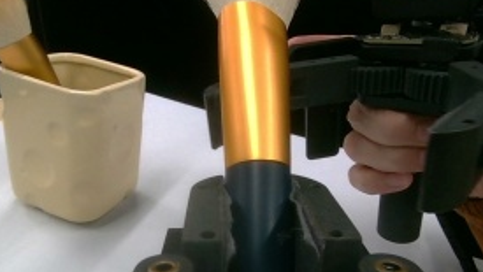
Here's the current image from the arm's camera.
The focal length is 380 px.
[request] Is the cup seen at x=71, y=121 more than 20 centimetres wide, edge to edge?
[reply] No.
[request] Width of the gold ferrule seen at x=253, y=51 please. Use centimetres.
[reply] 1.6
[request] What's the physical length of the cup seen at x=71, y=121 (centimetres)?
[reply] 13.7
